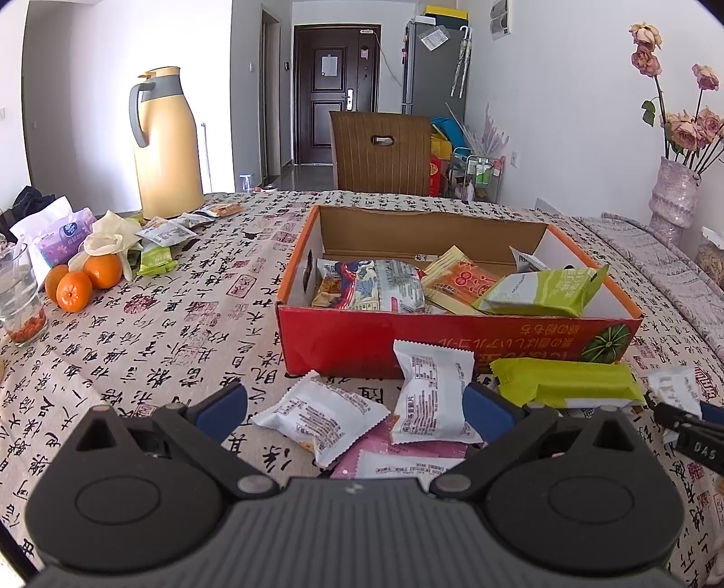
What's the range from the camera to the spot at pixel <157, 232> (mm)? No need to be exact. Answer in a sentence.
I'd estimate 426 mm.
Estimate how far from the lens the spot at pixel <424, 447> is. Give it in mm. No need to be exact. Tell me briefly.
Somewhere near 192 mm.
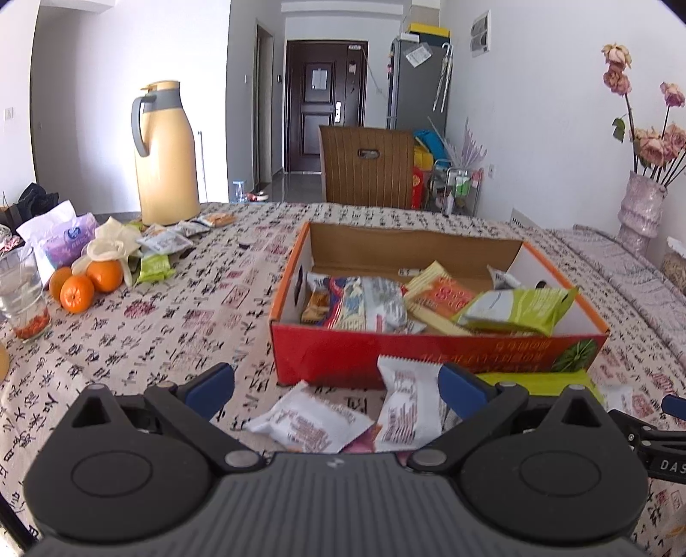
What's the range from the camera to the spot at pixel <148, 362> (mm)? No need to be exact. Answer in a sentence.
I'd estimate 274 mm.
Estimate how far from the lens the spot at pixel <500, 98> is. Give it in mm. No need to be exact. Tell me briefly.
Somewhere near 1522 mm.
